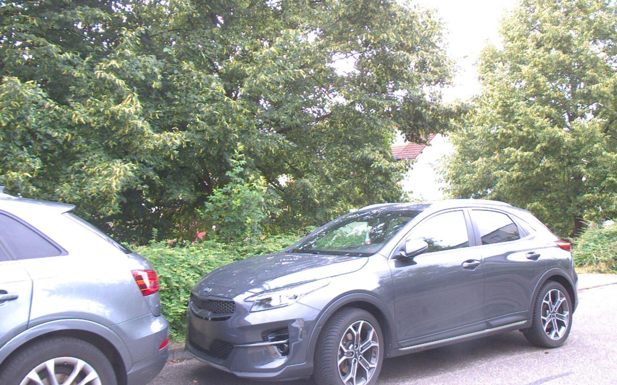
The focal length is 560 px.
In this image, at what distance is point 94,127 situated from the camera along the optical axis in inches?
272

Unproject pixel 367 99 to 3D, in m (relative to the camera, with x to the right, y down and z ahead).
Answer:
(0.97, -1.46, 9.25)

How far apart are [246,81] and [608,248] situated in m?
9.00

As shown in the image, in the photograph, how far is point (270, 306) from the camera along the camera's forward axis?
13.7 feet

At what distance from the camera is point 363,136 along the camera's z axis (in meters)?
10.5

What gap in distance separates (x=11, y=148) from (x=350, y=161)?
543 cm

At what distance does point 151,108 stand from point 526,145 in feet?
38.5

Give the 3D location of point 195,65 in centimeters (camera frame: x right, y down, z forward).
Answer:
(-179, -191, 890)

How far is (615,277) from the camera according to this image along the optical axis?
11076 millimetres

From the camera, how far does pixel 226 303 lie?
4401 millimetres

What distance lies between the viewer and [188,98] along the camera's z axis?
329 inches

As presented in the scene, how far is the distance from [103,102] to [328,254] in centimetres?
380

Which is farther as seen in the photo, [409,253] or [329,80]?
[329,80]

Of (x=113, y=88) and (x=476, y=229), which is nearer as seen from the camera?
(x=476, y=229)

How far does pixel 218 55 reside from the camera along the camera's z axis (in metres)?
9.49

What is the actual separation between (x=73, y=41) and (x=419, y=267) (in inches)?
255

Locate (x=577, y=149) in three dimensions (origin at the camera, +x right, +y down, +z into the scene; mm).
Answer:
(7532, -1143, 15606)

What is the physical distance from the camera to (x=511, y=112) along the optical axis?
17.3 meters

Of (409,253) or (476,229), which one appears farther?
(476,229)

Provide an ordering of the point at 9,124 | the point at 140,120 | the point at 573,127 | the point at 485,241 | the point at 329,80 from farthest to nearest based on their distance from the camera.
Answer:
the point at 573,127 > the point at 329,80 > the point at 140,120 > the point at 9,124 > the point at 485,241

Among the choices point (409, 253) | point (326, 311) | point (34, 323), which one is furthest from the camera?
point (409, 253)

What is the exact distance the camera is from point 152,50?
9411 millimetres

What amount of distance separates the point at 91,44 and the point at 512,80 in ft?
41.0
